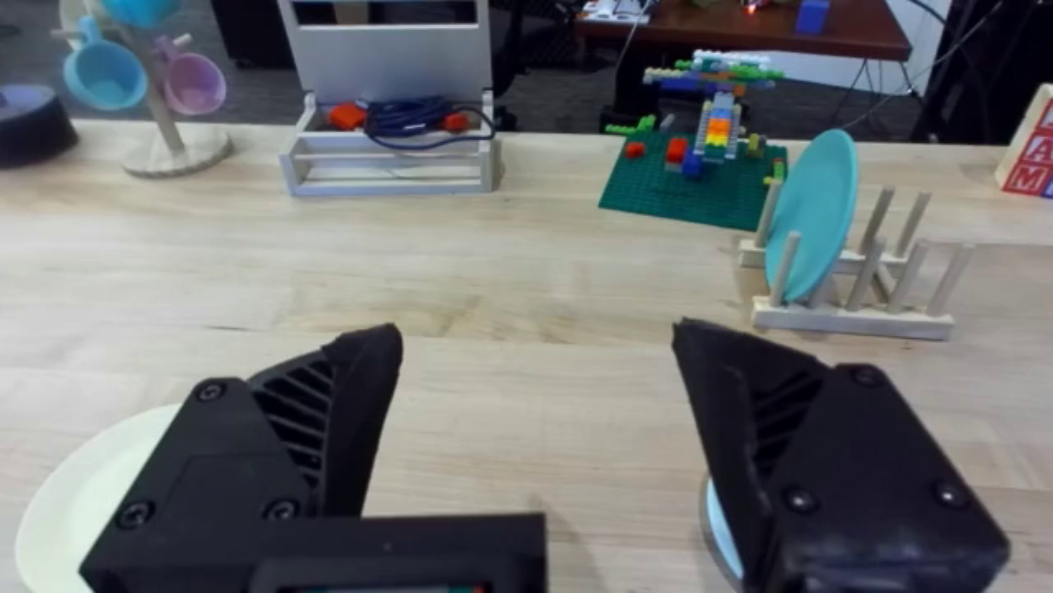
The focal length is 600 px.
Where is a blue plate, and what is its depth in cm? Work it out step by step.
Position in the image: (816, 196)
Opposite edges: (791, 300), (834, 130)
Size in pixels = sqrt((834 - 791)**2 + (300 - 130)**2) = 175 px
True size ~ 11.3 cm
Depth = focal length * true size / size in pixels = 600 * 11.3 / 175 = 38.7 cm
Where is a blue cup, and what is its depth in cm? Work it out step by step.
Position in the image: (104, 73)
Opposite edges: (77, 97), (121, 46)
Size in pixels = sqrt((121 - 77)**2 + (97 - 46)**2) = 67 px
True size ~ 5.8 cm
Depth = focal length * true size / size in pixels = 600 * 5.8 / 67 = 51.9 cm
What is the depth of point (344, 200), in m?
0.540
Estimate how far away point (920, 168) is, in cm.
58.4
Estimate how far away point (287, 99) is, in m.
2.747
